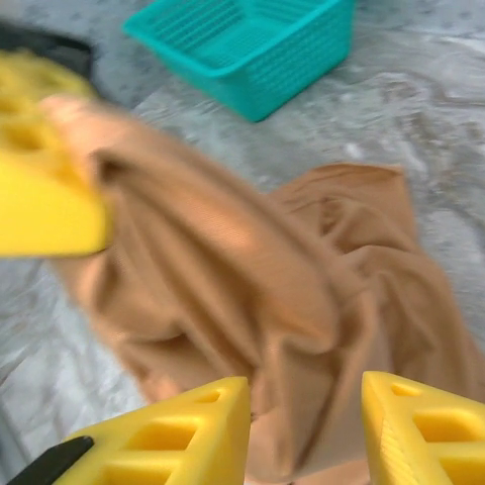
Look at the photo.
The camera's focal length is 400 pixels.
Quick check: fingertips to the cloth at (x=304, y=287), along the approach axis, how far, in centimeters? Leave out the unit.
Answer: 3.8
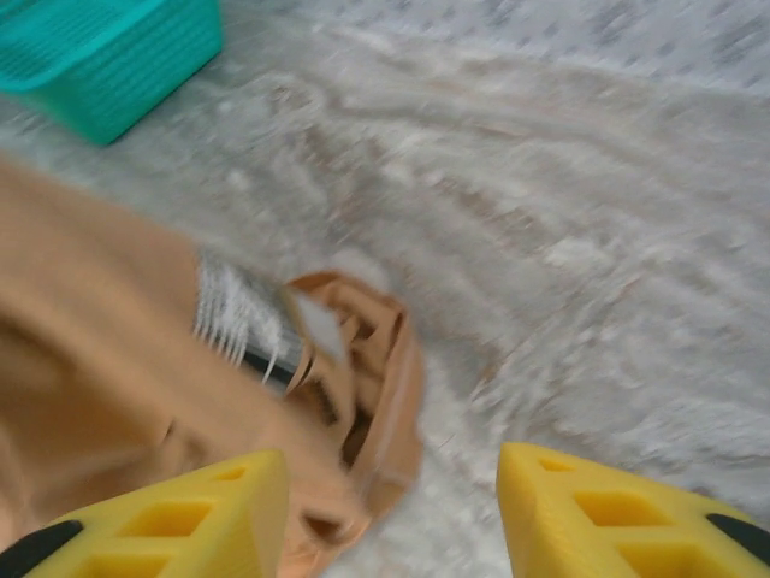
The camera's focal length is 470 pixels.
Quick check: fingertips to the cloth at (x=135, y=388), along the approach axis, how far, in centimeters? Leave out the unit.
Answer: 7.2
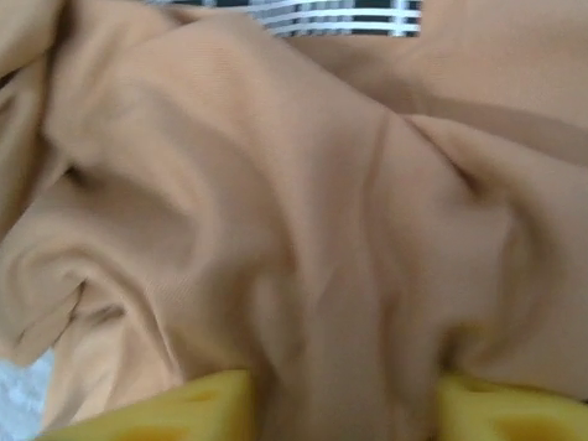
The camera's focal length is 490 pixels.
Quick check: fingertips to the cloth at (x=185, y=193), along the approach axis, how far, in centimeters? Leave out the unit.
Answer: 1.5
